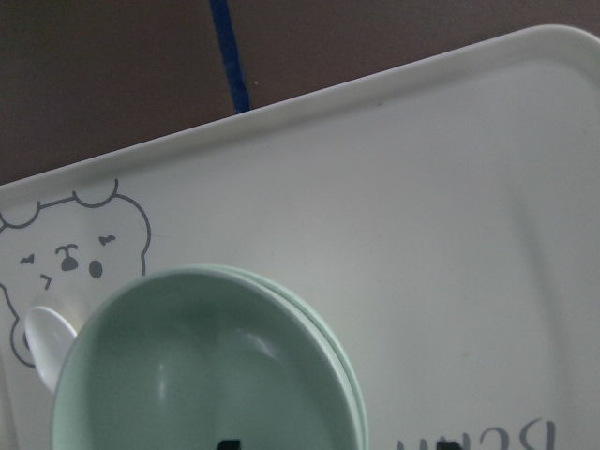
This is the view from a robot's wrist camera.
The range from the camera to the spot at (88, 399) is 0.20 m.
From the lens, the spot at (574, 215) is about 0.21 m away.
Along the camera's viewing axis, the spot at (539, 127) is 0.21 m out.
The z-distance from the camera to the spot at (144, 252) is 0.25 m.
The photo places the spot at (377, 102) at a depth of 0.23 m.
